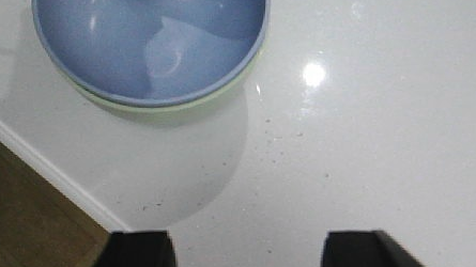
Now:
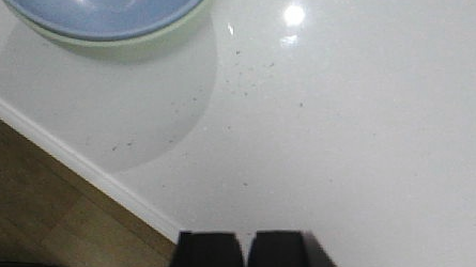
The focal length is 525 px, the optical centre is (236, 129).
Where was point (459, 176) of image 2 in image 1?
out of view
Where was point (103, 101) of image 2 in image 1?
[136, 161]
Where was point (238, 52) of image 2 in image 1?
[268, 121]
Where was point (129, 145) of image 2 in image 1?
[159, 206]
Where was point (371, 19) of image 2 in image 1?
[398, 97]
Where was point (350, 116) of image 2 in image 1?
[375, 190]
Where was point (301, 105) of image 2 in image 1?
[327, 176]
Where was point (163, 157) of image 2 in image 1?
[190, 219]
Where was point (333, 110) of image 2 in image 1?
[358, 183]
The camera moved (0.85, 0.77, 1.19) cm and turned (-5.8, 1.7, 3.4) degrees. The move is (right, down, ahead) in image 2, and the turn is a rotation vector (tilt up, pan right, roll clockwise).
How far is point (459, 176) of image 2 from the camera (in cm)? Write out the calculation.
In image 1: out of view, so can't triangulate
Estimated depth ≈ 31.1 cm
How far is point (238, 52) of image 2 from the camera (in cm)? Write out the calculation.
In image 1: (268, 121)
Lens distortion: small
Without the rotation = (268, 121) rotated by (5.8, -1.7, -3.4) degrees = (250, 66)
Parallax in y = 66 − 52 = 14 px
Pixels from centre = 66 − 129 = -63 px
Depth = (focal length × move down − pixels from centre × move ahead) / parallax = (525 × 0.77 − (-63) × 1.19) / 14 = (404.25 − (-74.97)) / 14 = 479.22 / 14 = 34.2 cm
